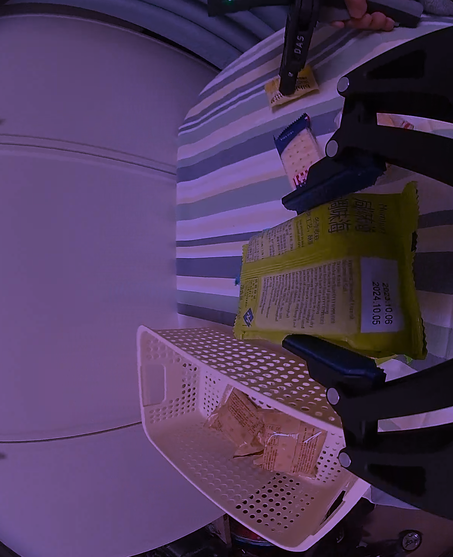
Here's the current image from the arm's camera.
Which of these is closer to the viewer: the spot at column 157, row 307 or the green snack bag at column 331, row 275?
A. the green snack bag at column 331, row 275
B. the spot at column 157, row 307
A
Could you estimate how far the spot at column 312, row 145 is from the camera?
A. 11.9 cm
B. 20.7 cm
B
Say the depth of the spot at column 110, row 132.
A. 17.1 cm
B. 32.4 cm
B
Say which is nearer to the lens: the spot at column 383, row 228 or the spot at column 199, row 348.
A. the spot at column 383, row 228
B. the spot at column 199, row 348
A
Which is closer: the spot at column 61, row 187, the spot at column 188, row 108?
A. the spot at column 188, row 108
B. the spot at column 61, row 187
B
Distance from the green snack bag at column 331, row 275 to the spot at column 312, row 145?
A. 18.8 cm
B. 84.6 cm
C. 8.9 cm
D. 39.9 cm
A
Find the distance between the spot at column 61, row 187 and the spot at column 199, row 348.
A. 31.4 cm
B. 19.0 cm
A
